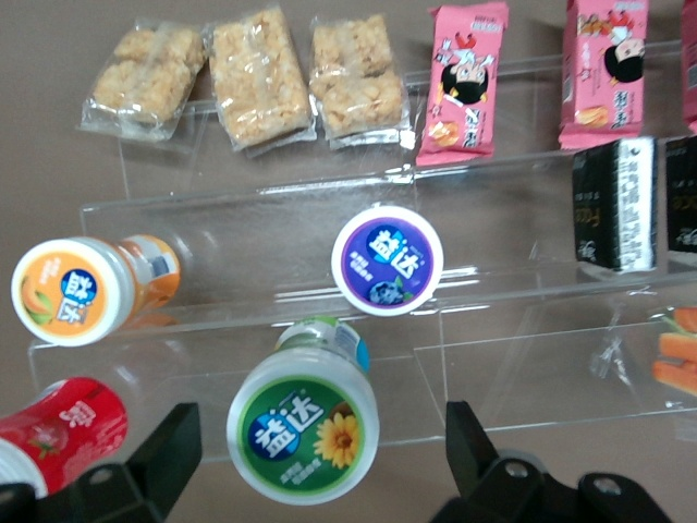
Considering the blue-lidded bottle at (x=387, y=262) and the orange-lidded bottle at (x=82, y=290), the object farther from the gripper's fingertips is the orange-lidded bottle.
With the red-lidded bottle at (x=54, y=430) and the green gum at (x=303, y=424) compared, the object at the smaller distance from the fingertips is the green gum.
